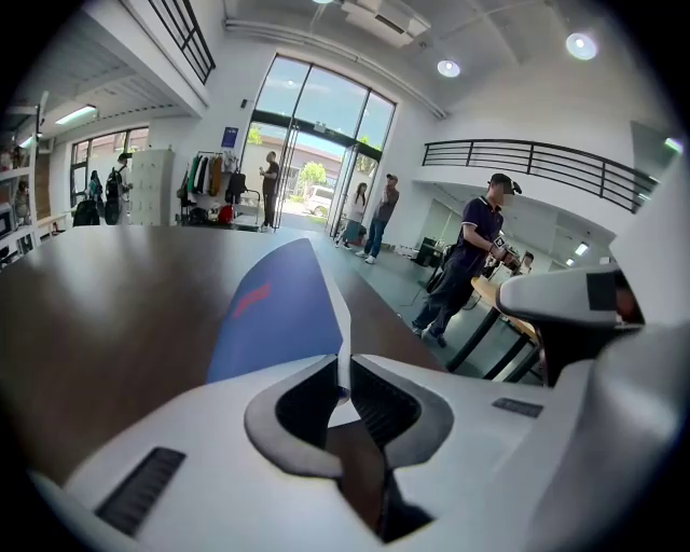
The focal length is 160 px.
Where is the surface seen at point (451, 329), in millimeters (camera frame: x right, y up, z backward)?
(1350, -658, -1738)

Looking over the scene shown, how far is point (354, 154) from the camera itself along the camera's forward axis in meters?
3.184

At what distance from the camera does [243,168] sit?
2.864 meters

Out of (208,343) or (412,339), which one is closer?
(208,343)

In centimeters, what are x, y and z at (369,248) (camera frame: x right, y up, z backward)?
(55.4, 57.2, -326.3)

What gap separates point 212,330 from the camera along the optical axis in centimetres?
16.9

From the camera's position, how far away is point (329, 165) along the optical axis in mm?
3708

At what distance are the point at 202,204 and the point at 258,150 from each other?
1.680 meters

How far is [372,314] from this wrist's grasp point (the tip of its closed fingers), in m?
0.188

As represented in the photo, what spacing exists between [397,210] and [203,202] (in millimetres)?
4977

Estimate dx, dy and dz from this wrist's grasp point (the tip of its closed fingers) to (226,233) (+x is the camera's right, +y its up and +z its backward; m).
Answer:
(-0.395, 0.198, -0.360)

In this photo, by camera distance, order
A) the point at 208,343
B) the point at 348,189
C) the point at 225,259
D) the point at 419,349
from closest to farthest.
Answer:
the point at 208,343, the point at 419,349, the point at 225,259, the point at 348,189

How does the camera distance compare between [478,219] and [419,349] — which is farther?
[478,219]

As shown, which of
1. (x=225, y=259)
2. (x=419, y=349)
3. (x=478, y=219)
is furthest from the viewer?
(x=478, y=219)

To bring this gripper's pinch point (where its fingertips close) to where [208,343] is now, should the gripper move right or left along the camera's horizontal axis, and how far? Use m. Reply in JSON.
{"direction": "left", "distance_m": 0.166}

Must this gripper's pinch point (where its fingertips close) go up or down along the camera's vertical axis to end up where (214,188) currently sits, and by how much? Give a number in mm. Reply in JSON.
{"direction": "up", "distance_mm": 1711}

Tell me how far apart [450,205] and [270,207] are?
6235 mm

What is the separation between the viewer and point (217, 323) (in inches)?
7.08

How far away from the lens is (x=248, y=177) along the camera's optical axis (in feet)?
9.858

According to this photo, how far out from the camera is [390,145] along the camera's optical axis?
3573 millimetres

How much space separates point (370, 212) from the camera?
4386 millimetres

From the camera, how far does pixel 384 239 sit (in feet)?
16.162

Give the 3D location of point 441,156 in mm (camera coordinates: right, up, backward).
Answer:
(2750, 3318, -3477)

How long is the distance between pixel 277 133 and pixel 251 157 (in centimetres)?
81.4

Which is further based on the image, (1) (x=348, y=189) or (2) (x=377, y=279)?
(1) (x=348, y=189)

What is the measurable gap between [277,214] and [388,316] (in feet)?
12.268

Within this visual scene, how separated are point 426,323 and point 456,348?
54.8 centimetres
